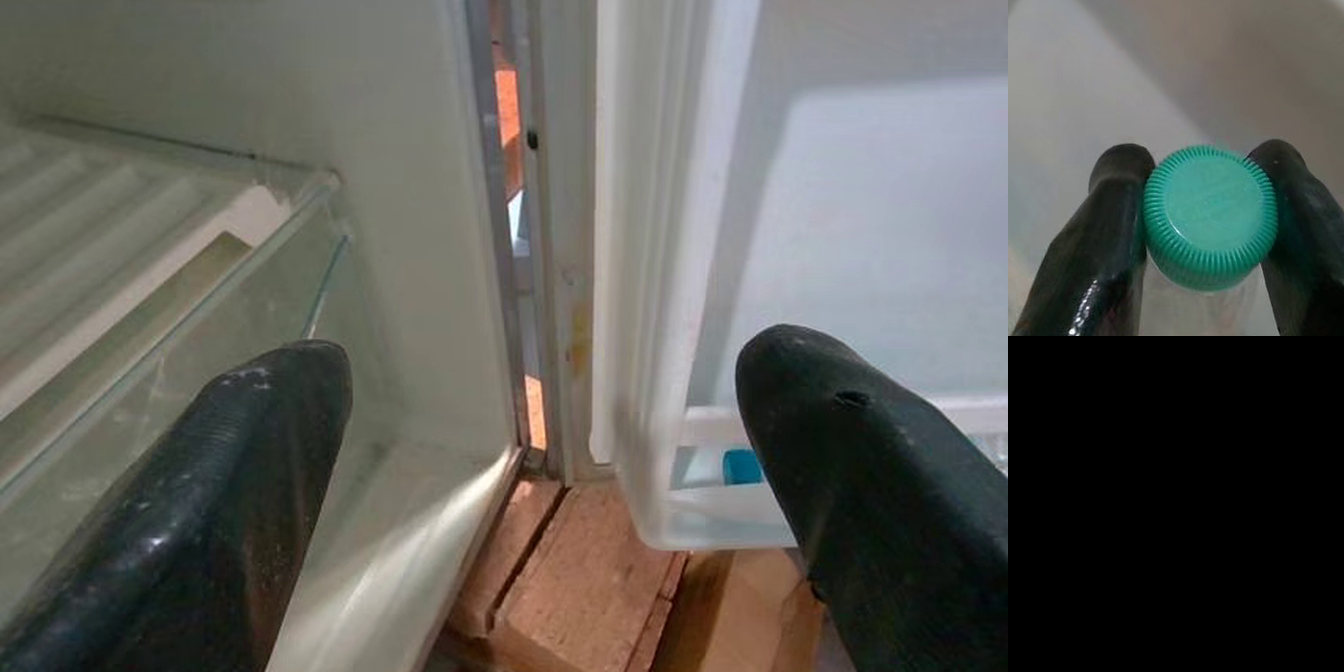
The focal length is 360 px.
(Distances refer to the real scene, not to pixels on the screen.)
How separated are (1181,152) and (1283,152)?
25 millimetres

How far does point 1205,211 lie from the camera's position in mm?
75

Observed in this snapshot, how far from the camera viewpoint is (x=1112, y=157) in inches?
3.39

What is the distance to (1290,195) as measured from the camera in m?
0.074

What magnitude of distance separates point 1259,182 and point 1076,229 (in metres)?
0.039

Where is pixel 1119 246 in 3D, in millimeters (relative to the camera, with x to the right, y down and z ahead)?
(-10, 13, 63)

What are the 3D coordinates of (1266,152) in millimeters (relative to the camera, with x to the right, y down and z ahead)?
(22, -4, 90)

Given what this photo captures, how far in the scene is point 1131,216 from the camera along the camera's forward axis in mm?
69

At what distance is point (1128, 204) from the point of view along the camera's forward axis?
0.232ft

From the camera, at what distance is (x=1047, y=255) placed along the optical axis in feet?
0.212

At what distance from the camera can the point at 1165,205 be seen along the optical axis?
0.075 meters

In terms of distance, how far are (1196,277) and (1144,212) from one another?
0.017 meters

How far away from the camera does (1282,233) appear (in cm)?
7.4

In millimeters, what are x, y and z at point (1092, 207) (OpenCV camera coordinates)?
(-16, 7, 69)

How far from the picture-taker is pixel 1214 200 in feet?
0.251

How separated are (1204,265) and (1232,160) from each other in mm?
24
